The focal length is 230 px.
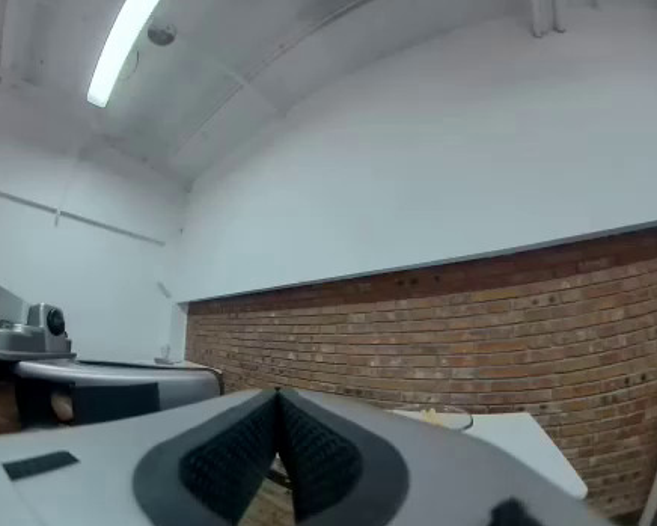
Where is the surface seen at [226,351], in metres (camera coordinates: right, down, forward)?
(-0.886, 0.800, 1.795)

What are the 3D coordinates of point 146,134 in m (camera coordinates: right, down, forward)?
(-1.972, -1.528, 1.891)

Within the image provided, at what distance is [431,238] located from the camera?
1.092 metres

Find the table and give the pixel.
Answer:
[531, 445]

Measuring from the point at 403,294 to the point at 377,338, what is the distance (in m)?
0.274

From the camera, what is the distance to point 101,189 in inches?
65.96

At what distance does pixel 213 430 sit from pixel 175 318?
9.137ft

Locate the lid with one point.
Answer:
[440, 418]

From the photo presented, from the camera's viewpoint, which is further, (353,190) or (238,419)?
(353,190)

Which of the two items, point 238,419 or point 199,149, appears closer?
point 238,419

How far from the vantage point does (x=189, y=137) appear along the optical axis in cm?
207.8

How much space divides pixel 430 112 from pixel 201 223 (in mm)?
2331

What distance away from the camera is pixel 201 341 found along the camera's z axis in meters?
2.028

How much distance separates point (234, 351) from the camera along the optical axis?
5.723ft

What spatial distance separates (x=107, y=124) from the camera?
5.172 ft

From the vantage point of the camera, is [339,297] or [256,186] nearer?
[339,297]

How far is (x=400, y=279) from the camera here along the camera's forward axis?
126.0cm

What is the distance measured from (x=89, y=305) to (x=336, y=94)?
297.2 centimetres

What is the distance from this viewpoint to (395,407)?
1071 mm
